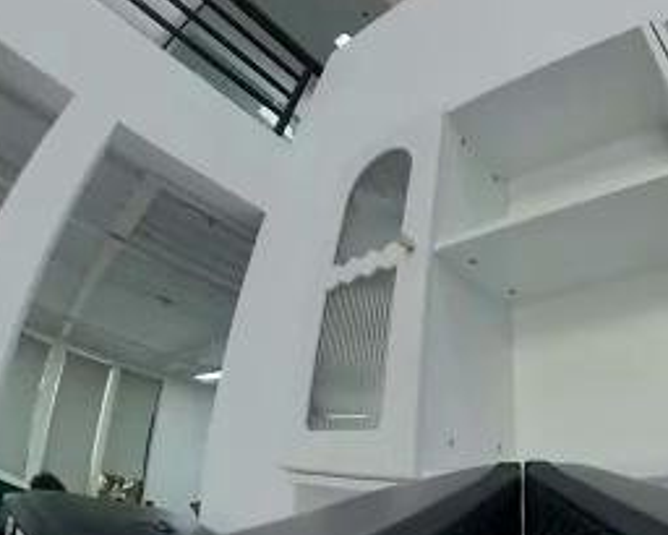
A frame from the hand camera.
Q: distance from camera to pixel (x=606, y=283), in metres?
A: 0.538
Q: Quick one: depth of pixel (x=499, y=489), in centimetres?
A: 8.6
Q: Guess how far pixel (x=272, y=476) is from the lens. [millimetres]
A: 1112
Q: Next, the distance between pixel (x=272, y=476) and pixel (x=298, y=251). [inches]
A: 29.8
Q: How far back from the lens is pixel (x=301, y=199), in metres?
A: 1.722
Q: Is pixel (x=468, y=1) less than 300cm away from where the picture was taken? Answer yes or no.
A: yes
